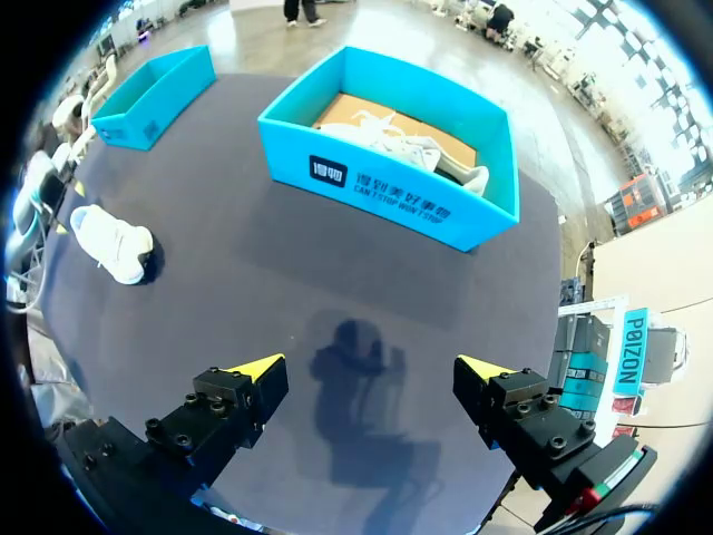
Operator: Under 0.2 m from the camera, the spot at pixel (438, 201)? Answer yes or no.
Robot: No
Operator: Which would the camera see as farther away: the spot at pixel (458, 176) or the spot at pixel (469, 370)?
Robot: The spot at pixel (458, 176)
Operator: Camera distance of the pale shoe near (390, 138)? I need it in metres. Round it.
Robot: About 0.30 m
